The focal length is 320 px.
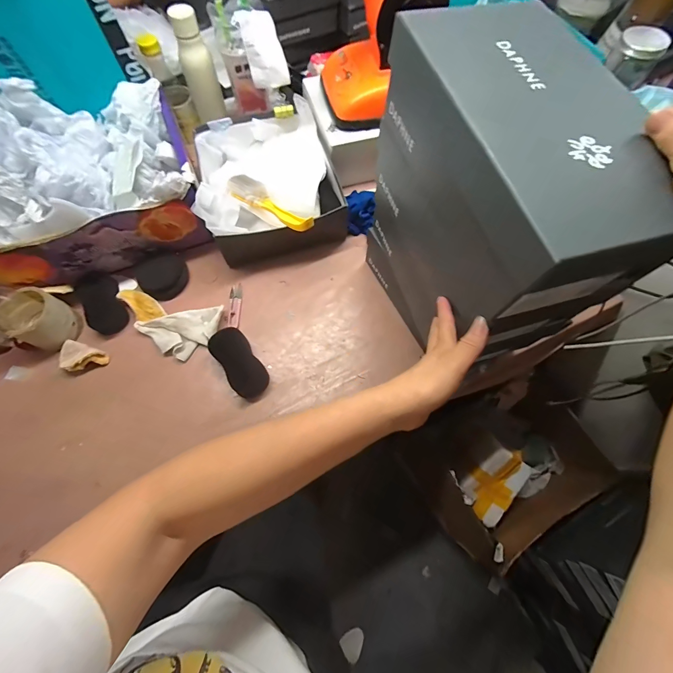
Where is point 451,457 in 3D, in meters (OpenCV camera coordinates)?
(0.375, 0.396, 1.042)

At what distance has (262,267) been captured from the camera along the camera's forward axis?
2.129 ft

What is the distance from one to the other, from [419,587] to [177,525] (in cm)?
119.6

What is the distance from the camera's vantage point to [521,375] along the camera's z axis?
64.5cm

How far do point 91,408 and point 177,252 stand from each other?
335 millimetres

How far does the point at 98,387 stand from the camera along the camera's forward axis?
563 millimetres

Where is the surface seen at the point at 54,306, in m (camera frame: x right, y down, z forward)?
(-0.484, -0.051, 0.545)

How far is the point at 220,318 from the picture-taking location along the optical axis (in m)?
0.600

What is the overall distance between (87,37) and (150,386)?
0.752 meters

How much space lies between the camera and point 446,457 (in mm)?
1046

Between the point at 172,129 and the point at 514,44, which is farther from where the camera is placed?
the point at 172,129

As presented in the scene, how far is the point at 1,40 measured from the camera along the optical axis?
0.514 metres

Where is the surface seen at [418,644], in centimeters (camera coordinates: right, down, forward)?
(26.5, 99.3, 102.5)

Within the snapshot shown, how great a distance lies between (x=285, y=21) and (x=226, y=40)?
22.9 cm

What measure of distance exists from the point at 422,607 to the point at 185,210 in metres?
1.352

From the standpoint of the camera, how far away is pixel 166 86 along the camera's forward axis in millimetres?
686

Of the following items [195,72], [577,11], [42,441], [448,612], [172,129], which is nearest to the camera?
[42,441]

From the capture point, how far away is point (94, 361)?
56.2 centimetres

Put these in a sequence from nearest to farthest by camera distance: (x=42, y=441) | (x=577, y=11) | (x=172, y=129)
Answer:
1. (x=42, y=441)
2. (x=172, y=129)
3. (x=577, y=11)

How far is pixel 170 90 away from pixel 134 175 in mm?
284

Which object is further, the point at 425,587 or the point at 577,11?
the point at 425,587

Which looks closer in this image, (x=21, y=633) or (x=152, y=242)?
(x=21, y=633)

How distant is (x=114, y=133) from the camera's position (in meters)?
0.597
